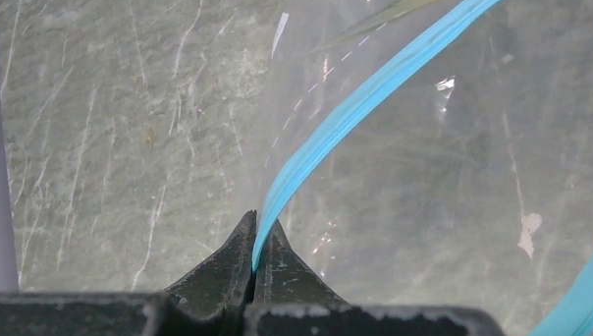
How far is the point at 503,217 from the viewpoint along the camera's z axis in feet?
1.077

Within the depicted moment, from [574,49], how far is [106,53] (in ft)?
1.369

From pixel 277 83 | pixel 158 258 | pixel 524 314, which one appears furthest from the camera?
pixel 158 258

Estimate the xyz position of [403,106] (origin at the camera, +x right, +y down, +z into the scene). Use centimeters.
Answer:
(8.7, -5.0, 35.0)

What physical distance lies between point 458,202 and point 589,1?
175mm

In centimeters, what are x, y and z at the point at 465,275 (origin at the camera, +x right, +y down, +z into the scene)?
(13.2, 8.4, 33.4)

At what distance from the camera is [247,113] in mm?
385

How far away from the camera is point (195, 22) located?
402mm

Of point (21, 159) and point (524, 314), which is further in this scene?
point (21, 159)

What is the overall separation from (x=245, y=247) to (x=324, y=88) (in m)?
0.274

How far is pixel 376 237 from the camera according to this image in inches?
13.88

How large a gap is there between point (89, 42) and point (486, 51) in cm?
38.0

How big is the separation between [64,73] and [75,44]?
0.032m

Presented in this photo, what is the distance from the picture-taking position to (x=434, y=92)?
0.344m

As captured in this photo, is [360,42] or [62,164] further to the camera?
[62,164]

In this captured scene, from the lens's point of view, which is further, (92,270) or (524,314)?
(92,270)

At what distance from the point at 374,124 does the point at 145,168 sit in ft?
0.734

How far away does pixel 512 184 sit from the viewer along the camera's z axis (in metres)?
0.327

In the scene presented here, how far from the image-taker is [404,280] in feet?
1.134

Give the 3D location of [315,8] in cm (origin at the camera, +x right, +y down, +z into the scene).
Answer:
(1.6, -13.9, 37.2)

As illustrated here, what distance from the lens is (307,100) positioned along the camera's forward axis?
370 millimetres

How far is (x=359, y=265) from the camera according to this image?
35.5 cm

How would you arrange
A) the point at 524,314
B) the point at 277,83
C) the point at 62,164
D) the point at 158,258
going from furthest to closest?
the point at 62,164
the point at 158,258
the point at 277,83
the point at 524,314
